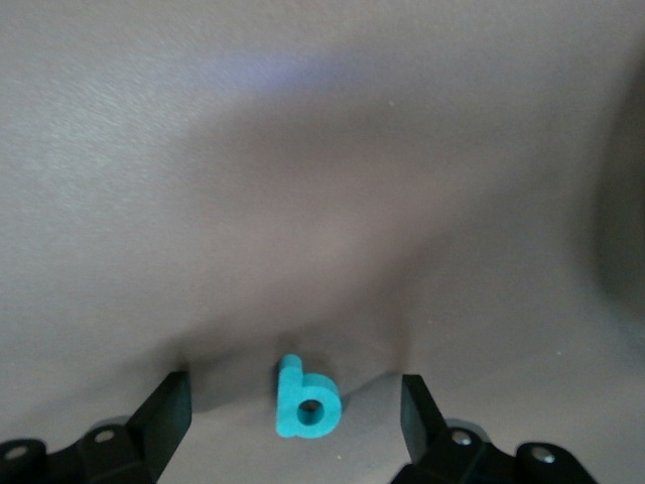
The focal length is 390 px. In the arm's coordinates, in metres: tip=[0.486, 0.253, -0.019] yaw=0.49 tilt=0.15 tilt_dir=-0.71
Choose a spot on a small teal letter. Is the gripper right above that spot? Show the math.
Small teal letter: at (300, 388)
Where the gripper would land: (299, 385)
Gap right in the image ≈ 0.001 m
Gap up in the image ≈ 0.011 m
Image right, in the arm's axes = (cos(yaw), sin(yaw)) = (cos(0.49), sin(0.49)) = (0.882, 0.471)
Image up, in the arm's axes = (-sin(yaw), cos(yaw)) = (-0.471, 0.882)
Move = gap right × image right + gap up × image up = 0.001 × (0.882, 0.471) + 0.011 × (-0.471, 0.882) = (-0.004, 0.010) m
Goal = tip + move = (0.486, 0.253) + (-0.004, 0.010) = (0.482, 0.263) m
Length of the move = √((-0.004)² + 0.010²) = 0.011 m
Lined up (within 0.02 m)? 0.011 < 0.02, so yes
